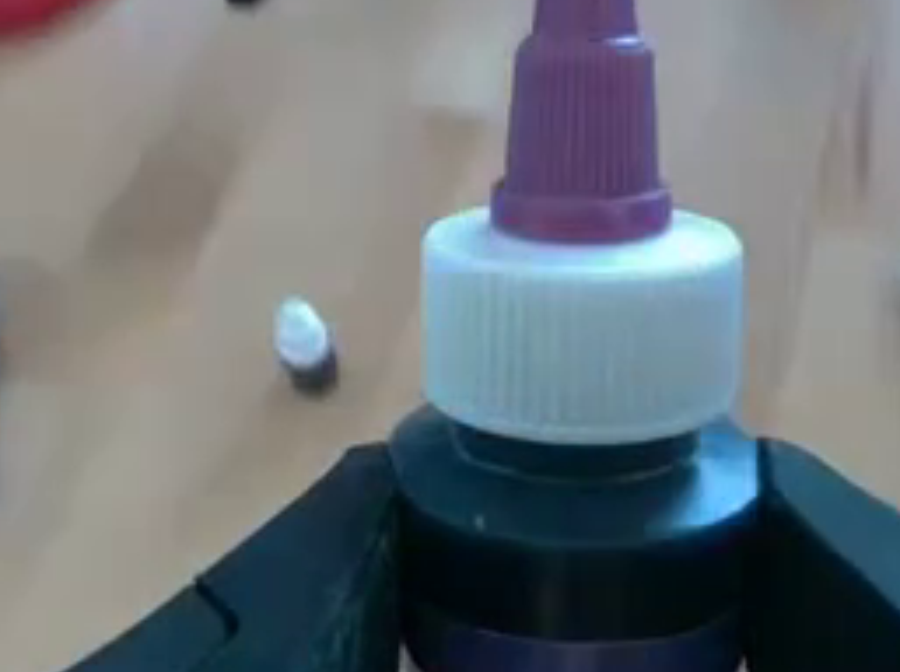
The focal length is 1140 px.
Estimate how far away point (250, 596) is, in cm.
7.3
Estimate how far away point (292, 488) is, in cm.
40.6
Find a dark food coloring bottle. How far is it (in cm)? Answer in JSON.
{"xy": [572, 456], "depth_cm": 9.2}
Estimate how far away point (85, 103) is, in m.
0.514
